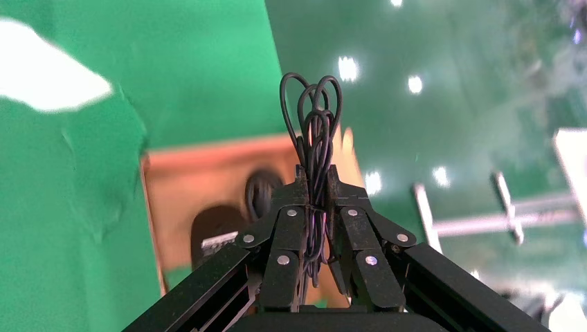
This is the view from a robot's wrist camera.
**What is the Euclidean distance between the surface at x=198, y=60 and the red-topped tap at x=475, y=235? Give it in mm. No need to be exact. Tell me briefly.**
I can't answer that: there isn't a red-topped tap in the photo.

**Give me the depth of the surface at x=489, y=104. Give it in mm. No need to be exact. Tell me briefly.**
Roughly 1821 mm from the viewpoint.

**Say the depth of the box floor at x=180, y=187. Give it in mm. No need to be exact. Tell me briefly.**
Its depth is about 324 mm.

